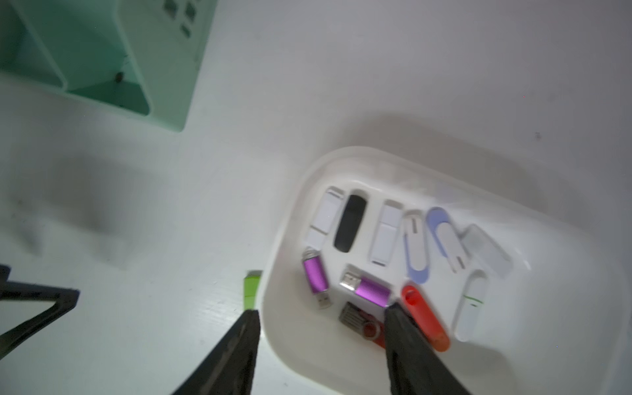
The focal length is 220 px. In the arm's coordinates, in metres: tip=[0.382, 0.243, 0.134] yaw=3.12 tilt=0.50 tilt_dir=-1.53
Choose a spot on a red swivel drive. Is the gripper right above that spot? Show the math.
Red swivel drive: at (362, 325)
Spot straight below the gripper: (320, 257)
Offset right in the image ≈ 0.040 m
Offset up in the image ≈ -0.058 m
Image right, in the arm's axes = (cos(yaw), sin(yaw)) = (cos(3.12), sin(3.12)) = (-1.000, 0.022)
Image up, in the arm's axes = (-sin(yaw), cos(yaw)) = (-0.022, -1.000)
Move = offset right * image right + offset up * image up = 0.040 * (-1.000, 0.022) + (-0.058) * (-0.022, -1.000) = (-0.039, 0.059) m
Target = tip + move = (0.382, 0.243) + (-0.039, 0.059) = (0.343, 0.302) m
Length of the move = sqrt((-0.039)^2 + 0.059^2) = 0.071 m
Lined up (within 0.02 m)? 0.071 >= 0.02, so no
